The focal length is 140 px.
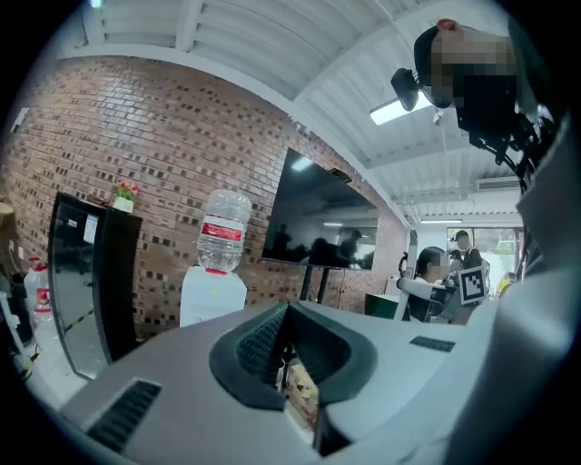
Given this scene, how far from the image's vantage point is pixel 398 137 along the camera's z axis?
5.348 feet

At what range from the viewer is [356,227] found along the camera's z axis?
1219 mm

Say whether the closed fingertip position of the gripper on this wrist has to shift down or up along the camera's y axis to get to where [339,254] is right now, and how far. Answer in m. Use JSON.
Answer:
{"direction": "down", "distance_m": 0.164}

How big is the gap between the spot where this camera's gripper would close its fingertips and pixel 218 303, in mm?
668

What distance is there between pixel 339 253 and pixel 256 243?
2.286 feet

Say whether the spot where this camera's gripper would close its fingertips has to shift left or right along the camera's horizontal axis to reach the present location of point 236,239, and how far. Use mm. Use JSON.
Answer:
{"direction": "left", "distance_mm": 296}

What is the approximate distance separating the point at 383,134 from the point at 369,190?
1.015 meters

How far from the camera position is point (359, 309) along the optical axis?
2.186 m

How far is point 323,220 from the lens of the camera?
98.9 centimetres

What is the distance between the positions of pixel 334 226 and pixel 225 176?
37.46 inches

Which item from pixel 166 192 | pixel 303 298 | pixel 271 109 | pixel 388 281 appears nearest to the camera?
pixel 166 192

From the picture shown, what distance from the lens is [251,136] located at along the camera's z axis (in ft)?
3.572

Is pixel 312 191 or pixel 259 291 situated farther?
pixel 259 291

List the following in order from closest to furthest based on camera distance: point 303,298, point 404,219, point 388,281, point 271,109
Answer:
point 303,298 < point 271,109 < point 388,281 < point 404,219

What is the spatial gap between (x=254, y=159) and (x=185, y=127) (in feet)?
2.111

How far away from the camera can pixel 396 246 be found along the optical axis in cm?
340.0

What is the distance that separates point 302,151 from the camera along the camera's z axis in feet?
4.661

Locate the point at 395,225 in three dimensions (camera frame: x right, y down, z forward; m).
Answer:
(2.943, -0.082, 3.294)

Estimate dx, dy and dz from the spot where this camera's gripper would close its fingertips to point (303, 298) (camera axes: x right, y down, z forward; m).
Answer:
(0.103, 0.537, 0.968)

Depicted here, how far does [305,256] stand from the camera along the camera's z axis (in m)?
0.903

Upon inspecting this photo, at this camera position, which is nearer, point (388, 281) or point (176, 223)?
point (176, 223)

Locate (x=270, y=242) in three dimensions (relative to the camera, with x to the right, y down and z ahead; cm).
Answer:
(-11.2, 7.7, 77.3)

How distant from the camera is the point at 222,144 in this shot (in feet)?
3.140

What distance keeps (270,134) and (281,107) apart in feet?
1.548

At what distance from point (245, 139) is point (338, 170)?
0.883 metres

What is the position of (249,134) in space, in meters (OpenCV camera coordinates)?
(-0.376, -0.856, 1.076)

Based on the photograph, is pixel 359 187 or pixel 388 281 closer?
pixel 359 187
